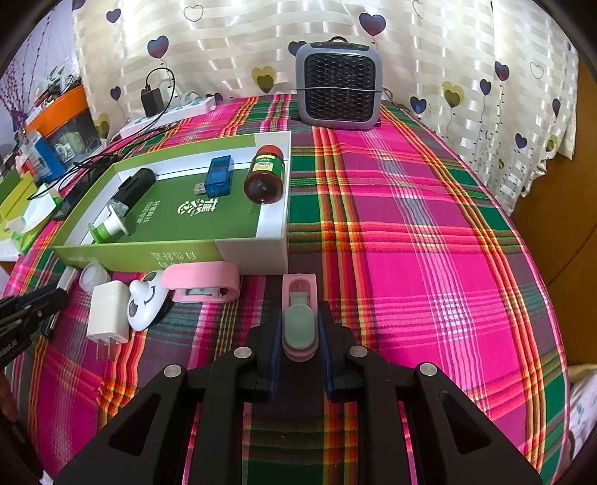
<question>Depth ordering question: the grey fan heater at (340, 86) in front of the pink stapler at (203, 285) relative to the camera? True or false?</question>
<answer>False.</answer>
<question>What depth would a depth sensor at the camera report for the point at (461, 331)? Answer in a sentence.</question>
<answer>Along the camera's viewing axis, the point at (461, 331) is 0.110 metres out.</answer>
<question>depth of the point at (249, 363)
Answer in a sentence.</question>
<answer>Looking through the camera, the point at (249, 363) is about 0.074 metres away.</answer>
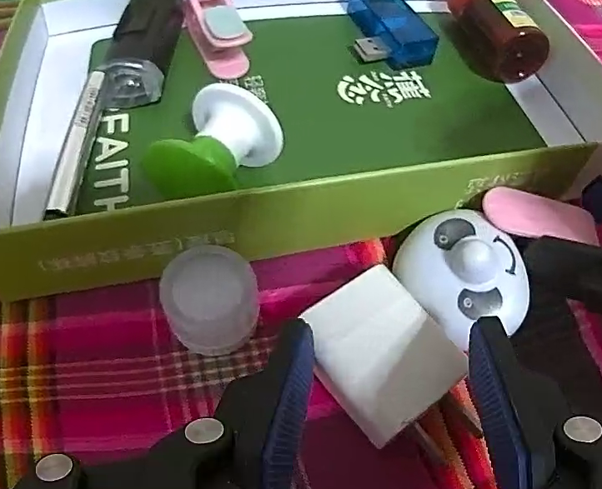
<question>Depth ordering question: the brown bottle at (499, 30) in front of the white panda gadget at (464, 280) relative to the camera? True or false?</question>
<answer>False.</answer>
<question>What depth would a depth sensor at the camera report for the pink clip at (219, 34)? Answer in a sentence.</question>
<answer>Along the camera's viewing axis, the pink clip at (219, 34) is 0.188 metres out.</answer>
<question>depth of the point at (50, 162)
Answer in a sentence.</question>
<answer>Looking through the camera, the point at (50, 162) is about 0.175 metres away.</answer>
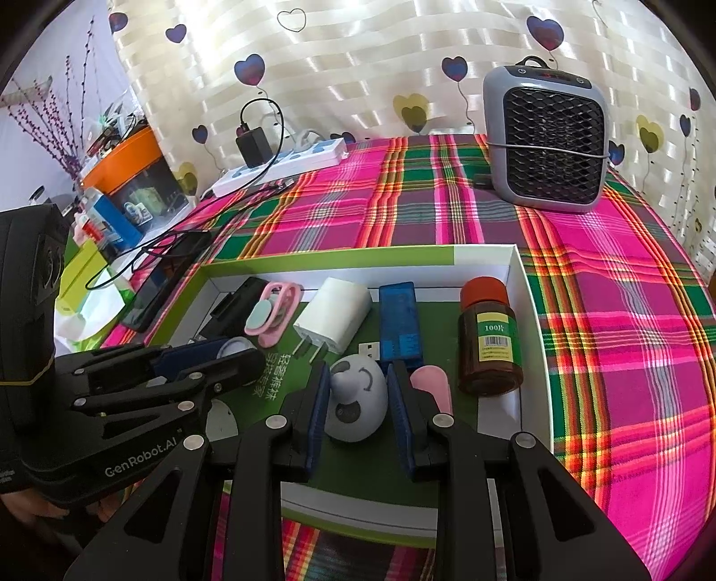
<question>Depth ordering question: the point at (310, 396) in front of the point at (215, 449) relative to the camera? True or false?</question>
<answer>False.</answer>
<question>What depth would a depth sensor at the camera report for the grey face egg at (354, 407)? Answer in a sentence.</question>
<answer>Along the camera's viewing axis, the grey face egg at (354, 407) is 0.113 metres out.</answer>
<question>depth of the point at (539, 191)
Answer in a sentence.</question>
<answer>Looking through the camera, the point at (539, 191) is about 0.184 metres away.</answer>
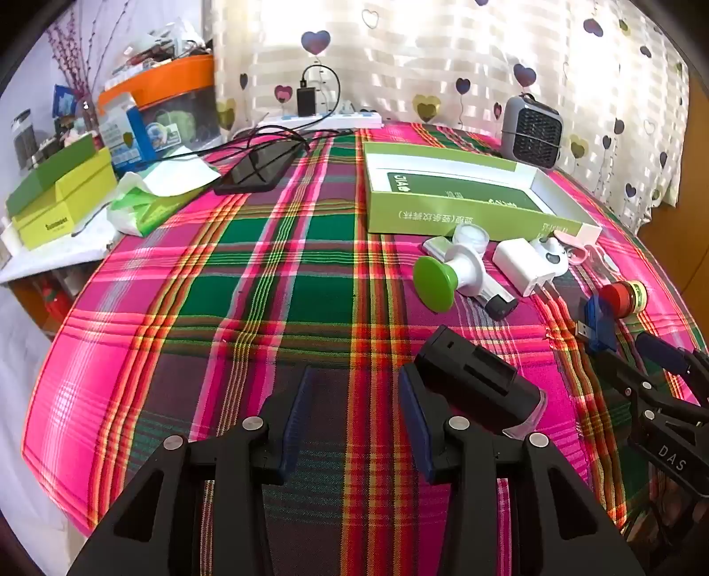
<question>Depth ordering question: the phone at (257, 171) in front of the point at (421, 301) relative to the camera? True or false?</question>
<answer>False.</answer>
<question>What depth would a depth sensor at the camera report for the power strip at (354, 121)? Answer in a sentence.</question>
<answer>Along the camera's viewing axis, the power strip at (354, 121) is 0.456 metres out.</answer>
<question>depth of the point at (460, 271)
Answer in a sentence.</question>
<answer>Looking through the camera, the point at (460, 271) is about 0.143 metres away.</answer>
